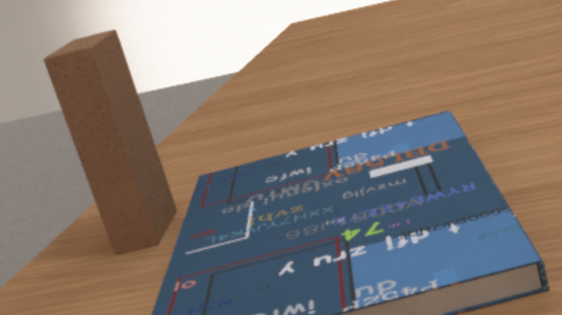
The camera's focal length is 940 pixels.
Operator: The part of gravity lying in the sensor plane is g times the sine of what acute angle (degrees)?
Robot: Around 74°
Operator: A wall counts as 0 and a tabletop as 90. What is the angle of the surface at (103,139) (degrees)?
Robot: Around 0°
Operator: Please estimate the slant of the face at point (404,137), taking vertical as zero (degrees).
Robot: Around 90°
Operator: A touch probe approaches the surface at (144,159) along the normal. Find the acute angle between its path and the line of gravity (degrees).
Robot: Around 90°
